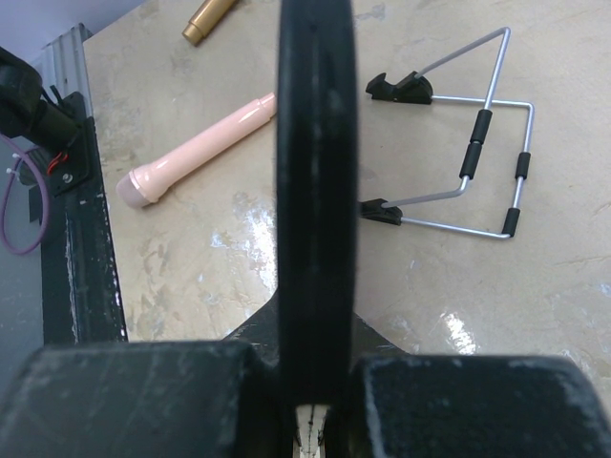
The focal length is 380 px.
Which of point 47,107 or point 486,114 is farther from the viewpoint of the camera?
point 47,107

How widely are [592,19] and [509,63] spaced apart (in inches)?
3.60

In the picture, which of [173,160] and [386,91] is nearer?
[386,91]

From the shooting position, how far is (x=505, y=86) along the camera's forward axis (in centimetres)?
39.7

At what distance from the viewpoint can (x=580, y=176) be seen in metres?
0.340

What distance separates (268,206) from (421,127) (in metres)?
0.192

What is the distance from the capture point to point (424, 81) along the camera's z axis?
0.398 metres

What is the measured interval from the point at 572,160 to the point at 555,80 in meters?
0.096

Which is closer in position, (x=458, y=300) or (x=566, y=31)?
(x=458, y=300)

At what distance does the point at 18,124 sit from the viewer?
19.65 inches

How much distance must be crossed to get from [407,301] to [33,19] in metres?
0.844

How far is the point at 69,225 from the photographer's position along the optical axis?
52.6cm

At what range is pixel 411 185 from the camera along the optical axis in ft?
1.280

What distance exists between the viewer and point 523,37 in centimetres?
41.1

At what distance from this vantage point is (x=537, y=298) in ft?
1.039

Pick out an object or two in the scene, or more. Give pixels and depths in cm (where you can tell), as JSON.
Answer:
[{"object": "pink cylinder", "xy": [205, 143], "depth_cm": 46.2}, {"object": "wire stand", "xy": [478, 153]}]

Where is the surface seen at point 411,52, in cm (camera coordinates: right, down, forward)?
(12.0, -22.1, 45.2)

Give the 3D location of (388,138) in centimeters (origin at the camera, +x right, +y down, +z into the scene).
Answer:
(8.4, -10.7, 41.9)
